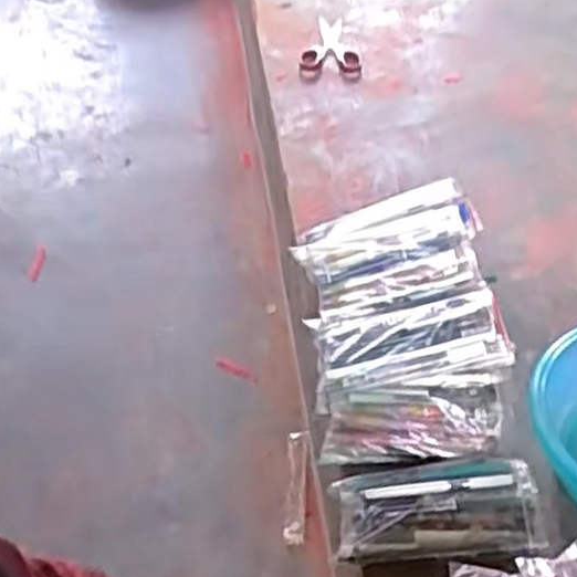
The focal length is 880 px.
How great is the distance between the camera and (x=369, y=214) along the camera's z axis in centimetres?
89.2

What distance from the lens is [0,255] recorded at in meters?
1.260

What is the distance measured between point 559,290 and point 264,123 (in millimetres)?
534

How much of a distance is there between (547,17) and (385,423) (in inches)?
31.60

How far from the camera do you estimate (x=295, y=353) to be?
42.36 inches

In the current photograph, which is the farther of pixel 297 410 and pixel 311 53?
pixel 311 53

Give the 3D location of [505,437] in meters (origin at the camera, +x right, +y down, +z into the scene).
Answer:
(0.186, 0.127, 0.741)

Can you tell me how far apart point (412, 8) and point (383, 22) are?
50 millimetres

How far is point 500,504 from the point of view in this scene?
0.692 metres

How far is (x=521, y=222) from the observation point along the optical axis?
99.9 centimetres

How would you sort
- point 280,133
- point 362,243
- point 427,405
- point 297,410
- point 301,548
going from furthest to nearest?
point 280,133
point 297,410
point 301,548
point 362,243
point 427,405

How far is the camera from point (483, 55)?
4.034 feet

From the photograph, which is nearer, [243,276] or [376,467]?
[376,467]

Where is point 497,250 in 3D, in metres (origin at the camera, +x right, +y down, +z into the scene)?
(0.231, -0.042, 0.964)

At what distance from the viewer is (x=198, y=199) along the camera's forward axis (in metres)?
1.351

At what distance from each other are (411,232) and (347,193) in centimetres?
23.1

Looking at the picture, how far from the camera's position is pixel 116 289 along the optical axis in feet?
4.168

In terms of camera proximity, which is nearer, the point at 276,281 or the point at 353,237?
the point at 353,237

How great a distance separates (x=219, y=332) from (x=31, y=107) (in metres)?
0.677

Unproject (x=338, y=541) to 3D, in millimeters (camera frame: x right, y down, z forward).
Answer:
(40, 202, 694)

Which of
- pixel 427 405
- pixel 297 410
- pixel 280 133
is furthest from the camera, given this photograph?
pixel 280 133

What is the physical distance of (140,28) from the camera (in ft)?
5.607

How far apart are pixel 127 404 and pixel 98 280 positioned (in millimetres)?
247
